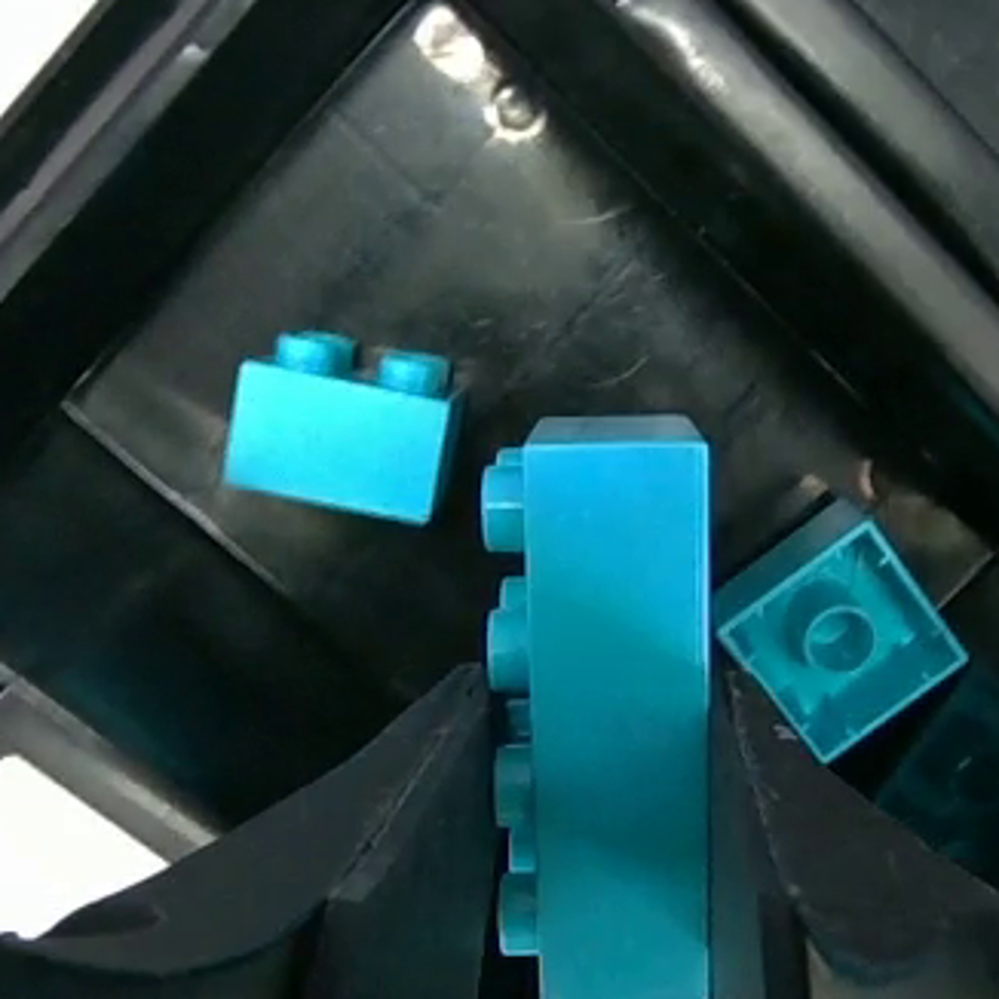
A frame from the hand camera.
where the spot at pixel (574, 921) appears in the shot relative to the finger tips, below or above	below
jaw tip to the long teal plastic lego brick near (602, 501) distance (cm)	3
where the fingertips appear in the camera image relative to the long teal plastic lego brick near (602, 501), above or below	below
